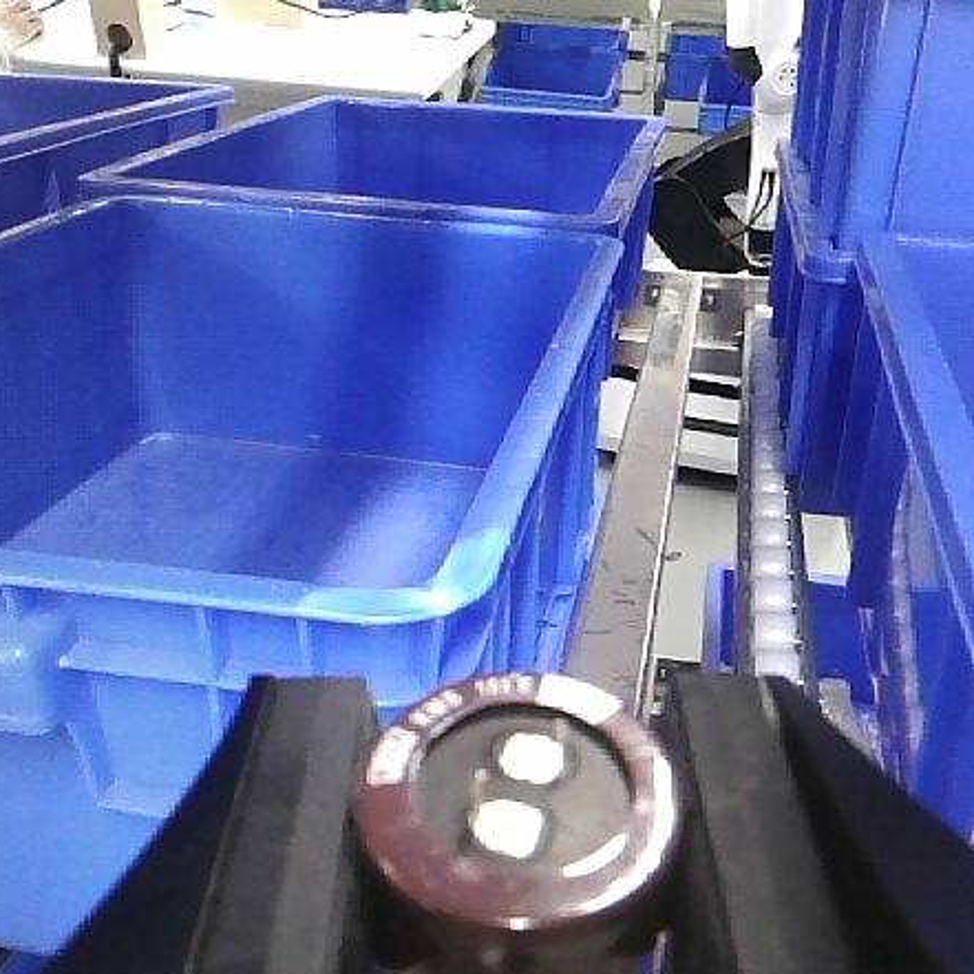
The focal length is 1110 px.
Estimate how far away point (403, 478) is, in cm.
67.7
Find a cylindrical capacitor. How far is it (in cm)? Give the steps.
Position in the image: (520, 802)
Opposite edges: (365, 849), (674, 849)
Span in pixels = 674 - 365 = 309 px
Real span: about 2.3 cm
Depth = focal length * real span / span in pixels = 1110 * 2.3 / 309 = 8.3 cm
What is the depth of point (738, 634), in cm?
59.7
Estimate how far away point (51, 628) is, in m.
0.272
